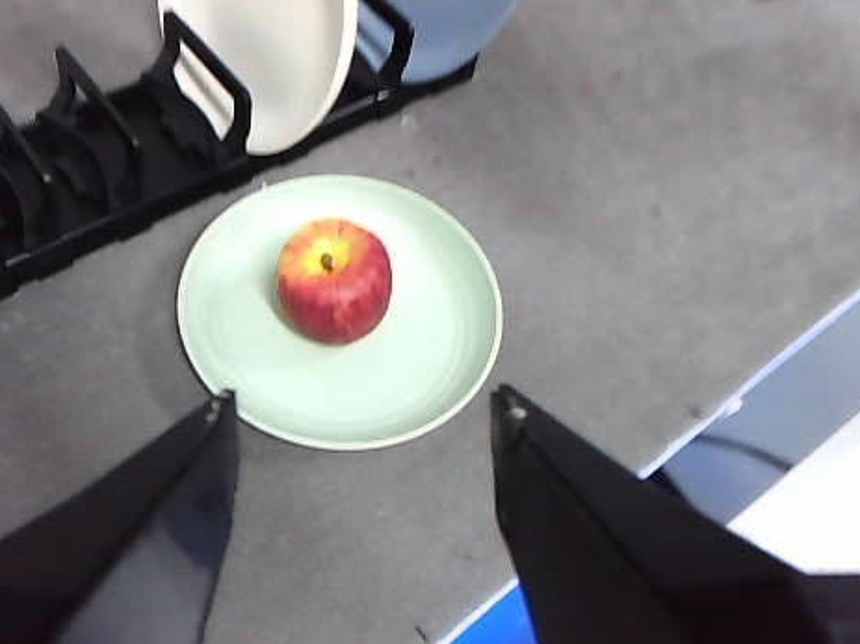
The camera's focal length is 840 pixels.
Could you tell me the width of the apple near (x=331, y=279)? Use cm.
6.8 cm.
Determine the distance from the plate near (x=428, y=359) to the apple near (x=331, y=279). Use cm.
8.8 cm.
